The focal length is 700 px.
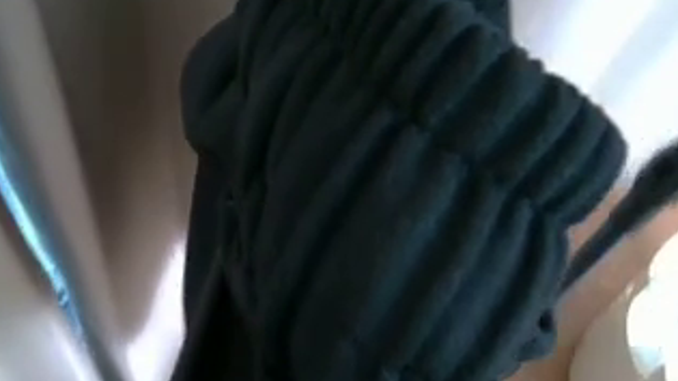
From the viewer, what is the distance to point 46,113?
1.567 ft

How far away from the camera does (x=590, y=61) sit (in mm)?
912

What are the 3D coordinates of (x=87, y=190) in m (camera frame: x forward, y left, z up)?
(0.563, 0.207, 0.000)

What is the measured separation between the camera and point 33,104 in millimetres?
467

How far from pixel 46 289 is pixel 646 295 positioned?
81.7cm

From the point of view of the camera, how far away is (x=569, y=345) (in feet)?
4.33

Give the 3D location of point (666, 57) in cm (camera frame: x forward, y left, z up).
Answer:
(99.2, -42.6, 17.2)

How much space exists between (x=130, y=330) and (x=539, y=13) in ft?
1.89

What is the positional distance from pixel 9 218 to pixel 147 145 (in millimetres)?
131

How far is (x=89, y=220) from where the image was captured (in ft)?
1.94

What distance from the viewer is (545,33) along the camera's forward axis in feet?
2.74

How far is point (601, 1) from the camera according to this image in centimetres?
80.7

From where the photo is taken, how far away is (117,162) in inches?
22.83

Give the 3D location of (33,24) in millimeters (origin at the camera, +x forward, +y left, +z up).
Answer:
(424, 188, 102)

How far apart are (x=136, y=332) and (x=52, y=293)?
16.5cm

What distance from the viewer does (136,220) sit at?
66.7cm
